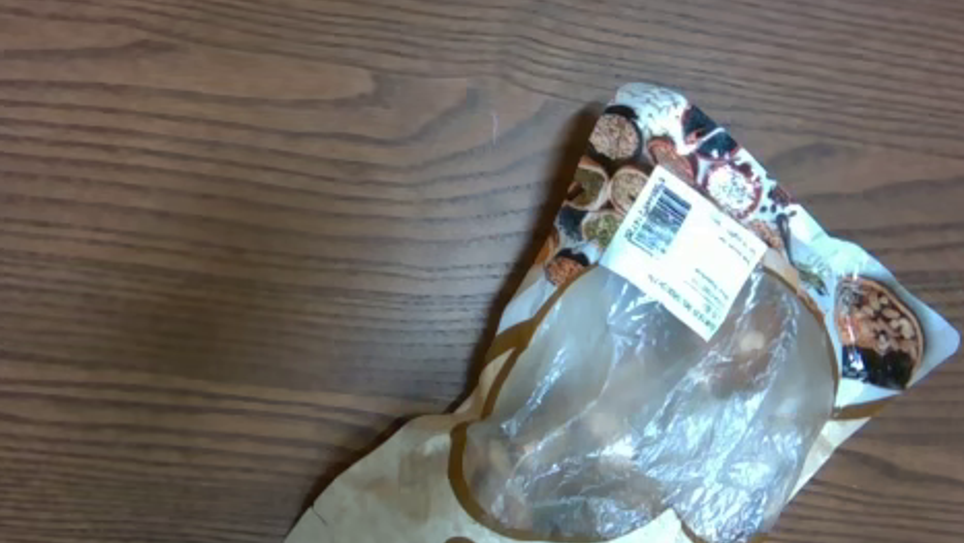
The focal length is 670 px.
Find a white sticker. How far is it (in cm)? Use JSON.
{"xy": [684, 252], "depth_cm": 21.6}
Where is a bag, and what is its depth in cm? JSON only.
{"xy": [533, 539], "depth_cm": 22.2}
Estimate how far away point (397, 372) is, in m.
0.262
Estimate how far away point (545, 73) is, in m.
0.258
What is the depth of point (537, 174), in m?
0.261
